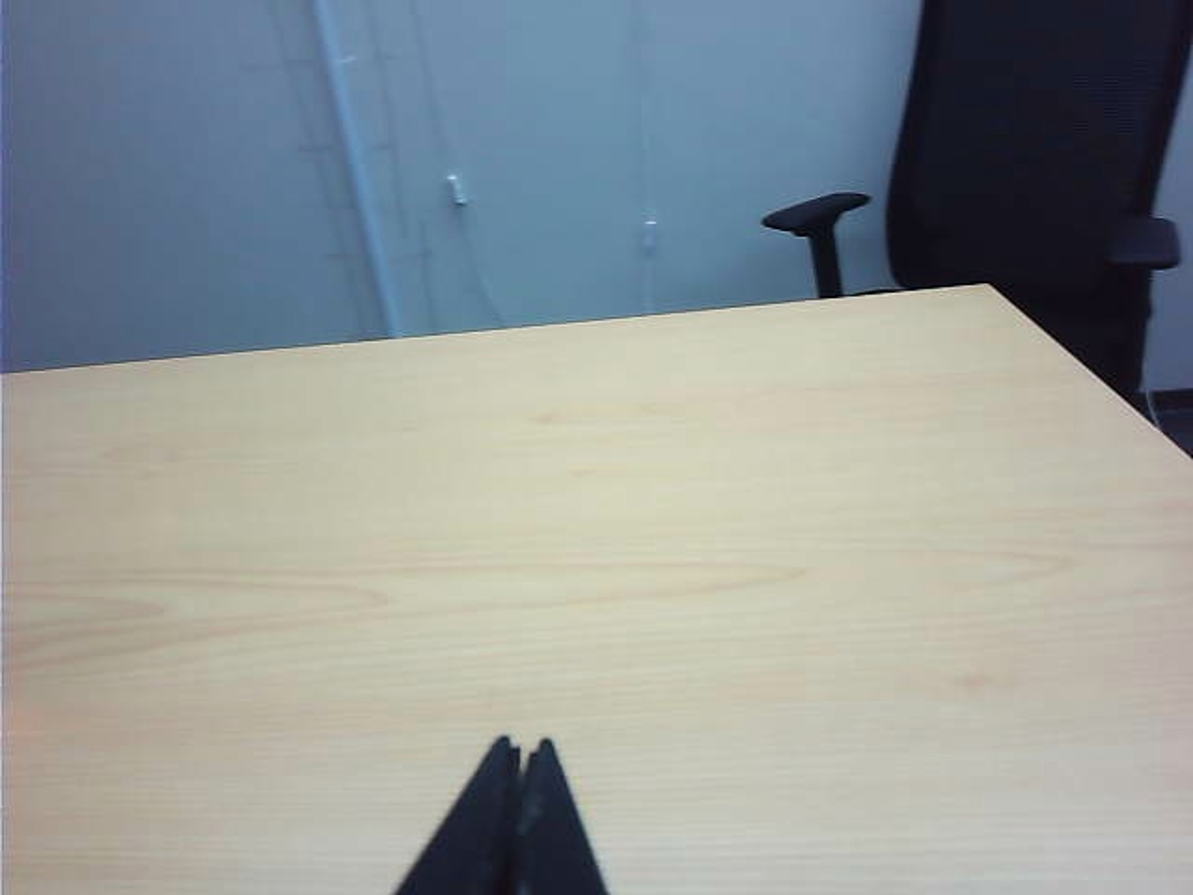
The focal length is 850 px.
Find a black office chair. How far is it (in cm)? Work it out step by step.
Location: (1035, 168)
Edges: (890, 183), (1152, 198)
Size in pixels = √((1152 − 890)² + (198 − 183)²) = 262 px
Actual size ≈ 42.0 cm
Distance = focal length × actual size / size in pixels = 850 × 42.0 / 262 = 136.3 cm
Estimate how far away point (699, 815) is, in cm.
27.6
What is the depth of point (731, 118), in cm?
164.7
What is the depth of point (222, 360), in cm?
73.3
